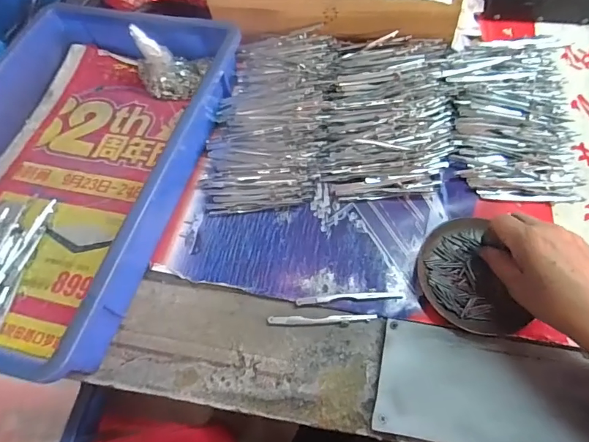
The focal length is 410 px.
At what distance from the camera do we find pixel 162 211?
1.495 ft

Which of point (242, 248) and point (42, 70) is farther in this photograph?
point (42, 70)

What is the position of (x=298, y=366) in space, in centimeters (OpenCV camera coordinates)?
(0.6, 13.3, 39.1)

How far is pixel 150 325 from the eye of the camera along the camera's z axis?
43.0cm

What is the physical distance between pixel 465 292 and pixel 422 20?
36.2 centimetres

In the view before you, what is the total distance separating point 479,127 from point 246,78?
11.93 inches

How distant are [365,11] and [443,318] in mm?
405

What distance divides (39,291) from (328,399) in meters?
0.32

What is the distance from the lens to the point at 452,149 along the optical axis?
1.540 ft

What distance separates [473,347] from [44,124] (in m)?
0.59

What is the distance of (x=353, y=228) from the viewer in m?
0.45

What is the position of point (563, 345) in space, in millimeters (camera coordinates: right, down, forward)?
(238, 110, 354)

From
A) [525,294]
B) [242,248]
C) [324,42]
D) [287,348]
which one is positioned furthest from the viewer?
[324,42]

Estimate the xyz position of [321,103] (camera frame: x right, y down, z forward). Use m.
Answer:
(0.034, -0.142, 0.491)

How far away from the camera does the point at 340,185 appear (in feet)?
1.53

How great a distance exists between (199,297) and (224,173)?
0.474 feet

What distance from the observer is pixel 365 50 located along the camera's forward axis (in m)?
0.55

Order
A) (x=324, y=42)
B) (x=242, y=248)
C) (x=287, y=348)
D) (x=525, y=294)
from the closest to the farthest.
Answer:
1. (x=525, y=294)
2. (x=287, y=348)
3. (x=242, y=248)
4. (x=324, y=42)

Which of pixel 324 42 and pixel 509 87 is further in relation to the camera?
pixel 324 42

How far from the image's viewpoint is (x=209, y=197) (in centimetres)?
48.5

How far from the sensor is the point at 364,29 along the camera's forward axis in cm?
55.4

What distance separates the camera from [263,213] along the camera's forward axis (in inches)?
18.55

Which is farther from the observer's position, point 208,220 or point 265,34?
point 265,34
